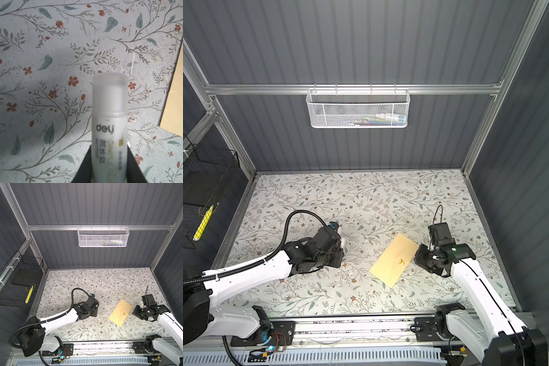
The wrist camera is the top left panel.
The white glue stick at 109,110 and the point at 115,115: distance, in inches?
I get 0.2in.

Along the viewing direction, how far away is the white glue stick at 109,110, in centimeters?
Its depth is about 6.0cm.

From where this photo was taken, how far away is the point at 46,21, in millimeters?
Close to 184mm.

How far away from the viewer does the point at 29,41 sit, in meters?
0.180m.

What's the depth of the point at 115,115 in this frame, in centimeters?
It's 6.0cm away.

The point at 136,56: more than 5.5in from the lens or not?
yes

